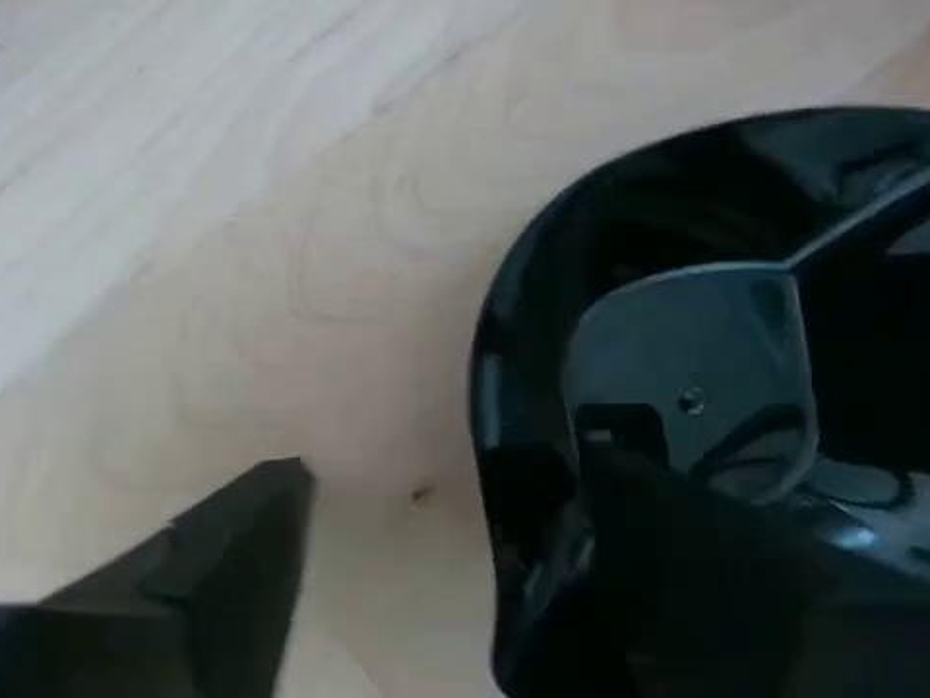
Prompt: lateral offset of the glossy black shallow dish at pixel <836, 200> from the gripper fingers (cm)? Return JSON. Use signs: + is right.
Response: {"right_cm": 5.8}

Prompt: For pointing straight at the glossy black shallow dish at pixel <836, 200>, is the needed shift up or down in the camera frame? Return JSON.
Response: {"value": "up"}

